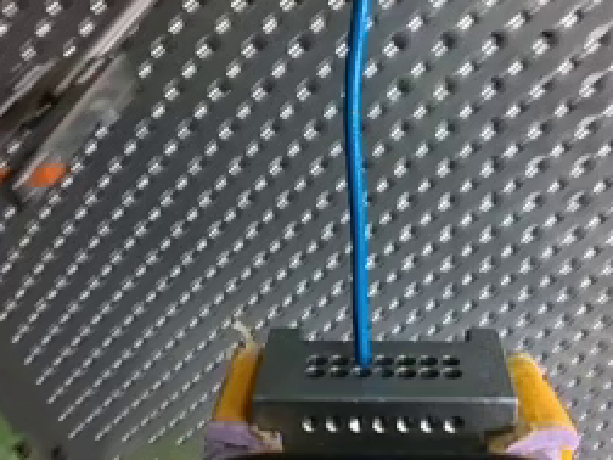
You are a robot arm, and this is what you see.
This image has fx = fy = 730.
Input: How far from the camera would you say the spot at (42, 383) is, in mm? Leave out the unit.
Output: 502
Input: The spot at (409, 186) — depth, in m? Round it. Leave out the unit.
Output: 0.35
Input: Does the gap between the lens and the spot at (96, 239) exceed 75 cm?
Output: no
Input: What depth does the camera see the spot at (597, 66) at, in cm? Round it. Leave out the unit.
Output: 29
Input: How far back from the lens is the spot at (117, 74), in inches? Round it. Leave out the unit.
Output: 8
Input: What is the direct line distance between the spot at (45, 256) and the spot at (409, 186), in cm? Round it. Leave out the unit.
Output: 21
